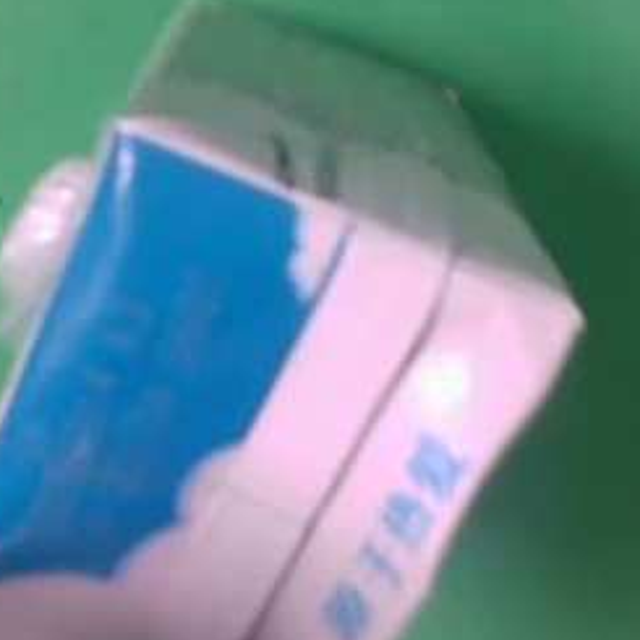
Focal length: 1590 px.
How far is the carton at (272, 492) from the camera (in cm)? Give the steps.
Real span: about 4.0 cm
Opposite edges: (16, 369), (435, 571)
Apparent span = sqrt((435 - 16)^2 + (571 - 369)^2) = 465 px
Depth = focal length * real span / apparent span = 1590 * 4.0 / 465 = 13.7 cm
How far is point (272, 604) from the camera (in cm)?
13.9
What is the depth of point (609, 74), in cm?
23.5
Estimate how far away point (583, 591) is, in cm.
25.3
